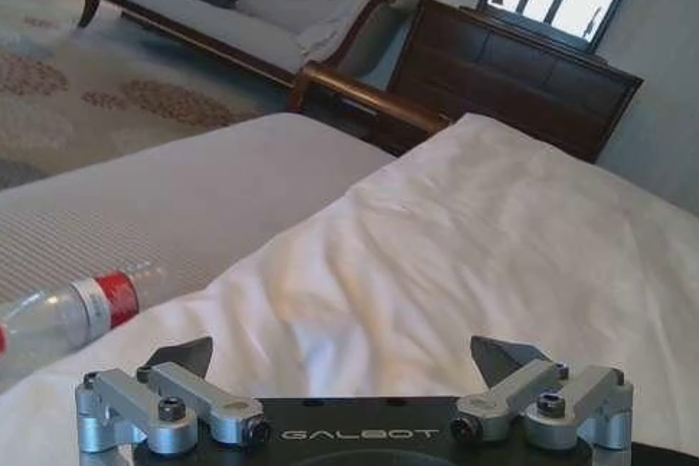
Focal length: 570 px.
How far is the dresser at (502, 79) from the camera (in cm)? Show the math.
True span ≈ 108.7 cm
Edge pixels: (405, 42), (614, 123)
Apparent span = √((614 − 405)² + (123 − 42)²) = 224 px
Depth = focal length × true span ÷ apparent span = 570 × 108.7 ÷ 224 = 276.6 cm
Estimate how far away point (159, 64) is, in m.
3.18
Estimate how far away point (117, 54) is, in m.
3.08
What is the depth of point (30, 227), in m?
0.74
